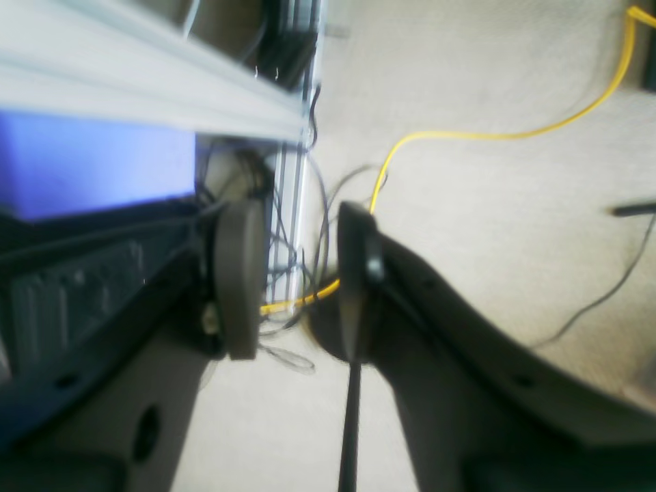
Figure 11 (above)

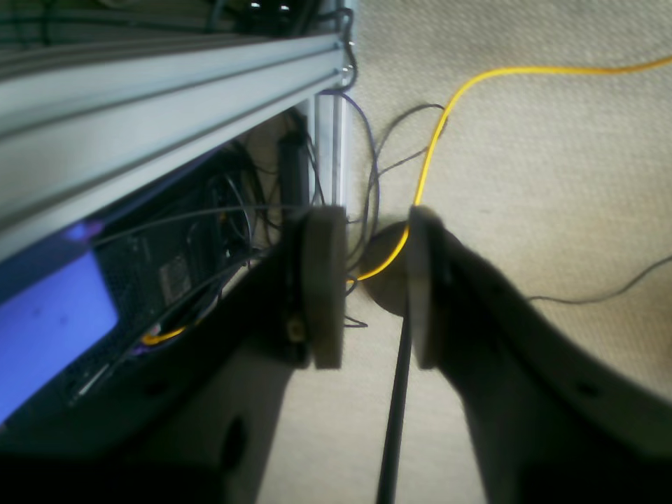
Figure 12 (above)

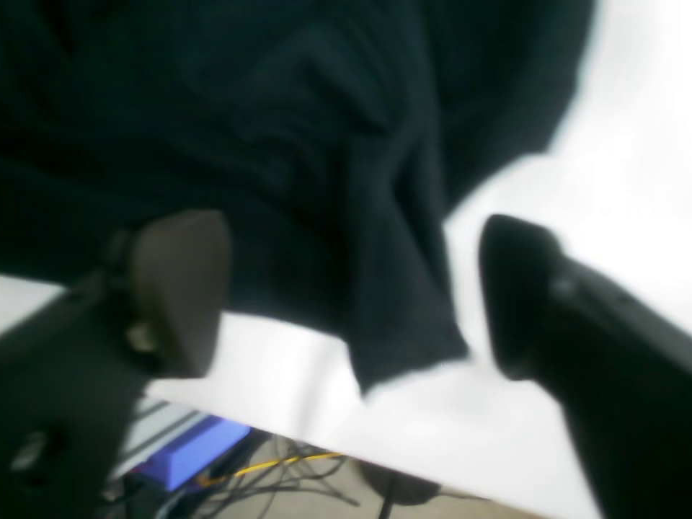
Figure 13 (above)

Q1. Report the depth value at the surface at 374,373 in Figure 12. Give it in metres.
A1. The surface at 374,373 in Figure 12 lies at roughly 1.017 meters from the camera.

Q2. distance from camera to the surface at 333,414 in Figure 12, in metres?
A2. Measured from the camera, the surface at 333,414 in Figure 12 is 1.141 meters away.

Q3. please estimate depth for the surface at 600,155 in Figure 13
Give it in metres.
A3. The estimated depth of the surface at 600,155 in Figure 13 from the camera is 0.181 meters.

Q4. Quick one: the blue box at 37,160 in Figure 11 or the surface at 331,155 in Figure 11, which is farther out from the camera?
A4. Comparing the blue box at 37,160 in Figure 11 and the surface at 331,155 in Figure 11, the more distant object is the surface at 331,155 in Figure 11.

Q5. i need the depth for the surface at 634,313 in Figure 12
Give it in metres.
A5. The estimated depth of the surface at 634,313 in Figure 12 from the camera is 0.761 meters.

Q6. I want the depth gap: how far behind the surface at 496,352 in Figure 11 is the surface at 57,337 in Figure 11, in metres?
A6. Subtracting the depth of the surface at 496,352 in Figure 11 from that of the surface at 57,337 in Figure 11 gives 0.342 meters.

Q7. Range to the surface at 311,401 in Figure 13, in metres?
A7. Measured from the camera, the surface at 311,401 in Figure 13 is 0.217 meters away.

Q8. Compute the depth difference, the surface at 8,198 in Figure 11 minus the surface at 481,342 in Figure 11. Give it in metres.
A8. The extra depth of the surface at 8,198 in Figure 11 over the surface at 481,342 in Figure 11 is 0.076 meters.

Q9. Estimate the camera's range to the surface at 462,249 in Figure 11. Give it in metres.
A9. The estimated depth of the surface at 462,249 in Figure 11 from the camera is 0.836 meters.

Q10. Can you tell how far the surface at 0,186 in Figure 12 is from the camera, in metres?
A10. The scene depth at the surface at 0,186 in Figure 12 is 0.162 meters.

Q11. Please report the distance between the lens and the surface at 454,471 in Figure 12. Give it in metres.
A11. The scene depth at the surface at 454,471 in Figure 12 is 1.126 meters.

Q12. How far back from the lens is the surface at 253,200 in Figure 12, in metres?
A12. The distance from the camera to the surface at 253,200 in Figure 12 is 0.829 meters.

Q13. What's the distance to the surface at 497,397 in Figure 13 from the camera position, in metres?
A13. The estimated depth of the surface at 497,397 in Figure 13 from the camera is 0.191 meters.

